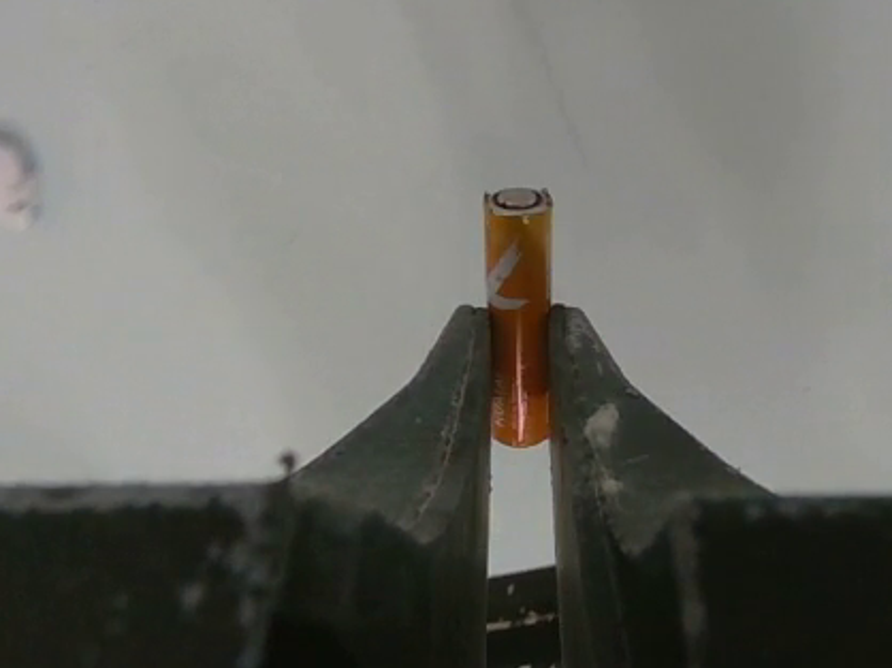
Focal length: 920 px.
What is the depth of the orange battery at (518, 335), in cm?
14.2
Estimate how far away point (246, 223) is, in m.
0.25
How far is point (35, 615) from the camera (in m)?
0.03
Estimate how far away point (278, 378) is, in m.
0.26
